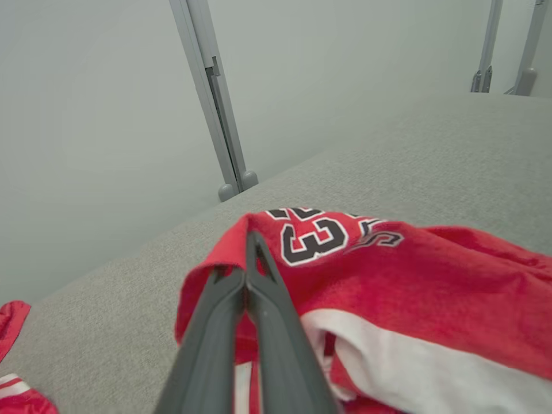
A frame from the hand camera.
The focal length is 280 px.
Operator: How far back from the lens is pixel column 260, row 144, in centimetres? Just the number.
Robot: 68.8
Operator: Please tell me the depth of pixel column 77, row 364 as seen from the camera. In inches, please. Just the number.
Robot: 7.7
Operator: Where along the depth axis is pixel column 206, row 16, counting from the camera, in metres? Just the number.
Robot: 0.514
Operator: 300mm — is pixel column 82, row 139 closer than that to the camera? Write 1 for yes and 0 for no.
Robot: 0
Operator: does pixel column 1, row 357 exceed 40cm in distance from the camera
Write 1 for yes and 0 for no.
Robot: 0
